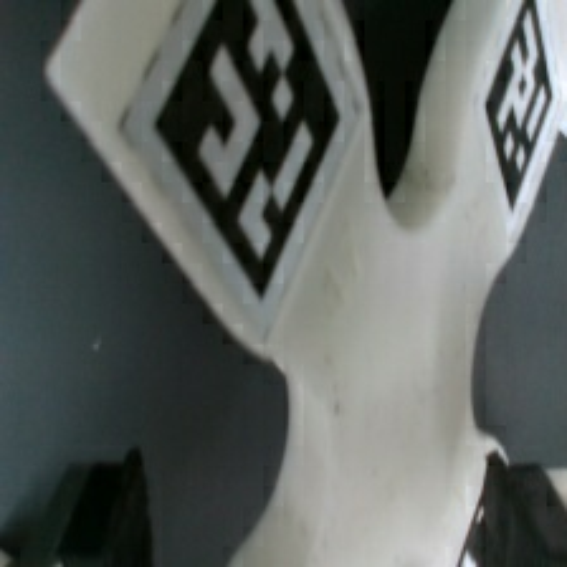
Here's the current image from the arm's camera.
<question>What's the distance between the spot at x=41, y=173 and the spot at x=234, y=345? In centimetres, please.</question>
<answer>roughly 5.9 cm</answer>
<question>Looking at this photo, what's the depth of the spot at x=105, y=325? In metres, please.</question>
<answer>I'd say 0.116 m.</answer>
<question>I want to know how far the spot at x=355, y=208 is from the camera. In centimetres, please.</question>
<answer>Around 6.7 cm.</answer>
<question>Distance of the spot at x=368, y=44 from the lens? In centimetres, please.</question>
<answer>Maybe 10.6 cm.</answer>
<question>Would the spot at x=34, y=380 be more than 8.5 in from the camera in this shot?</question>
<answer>No</answer>
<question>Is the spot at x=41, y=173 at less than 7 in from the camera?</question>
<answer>Yes</answer>
